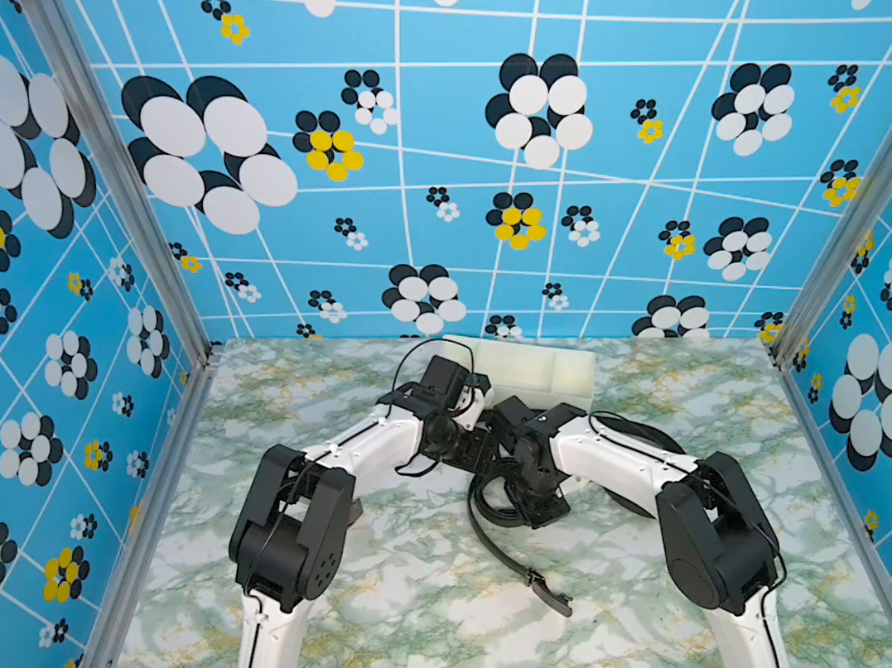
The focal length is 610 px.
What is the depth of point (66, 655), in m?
0.866
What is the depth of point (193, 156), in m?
0.955
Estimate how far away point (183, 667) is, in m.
0.846
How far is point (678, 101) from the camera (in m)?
0.897
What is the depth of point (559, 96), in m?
0.893
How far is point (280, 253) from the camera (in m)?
1.091
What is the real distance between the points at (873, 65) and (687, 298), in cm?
44.1
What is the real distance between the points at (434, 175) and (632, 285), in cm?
43.8
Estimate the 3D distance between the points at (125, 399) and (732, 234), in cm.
107.7
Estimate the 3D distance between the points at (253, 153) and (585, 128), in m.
0.516
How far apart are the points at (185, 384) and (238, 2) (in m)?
0.704
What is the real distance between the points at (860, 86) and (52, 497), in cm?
127.0
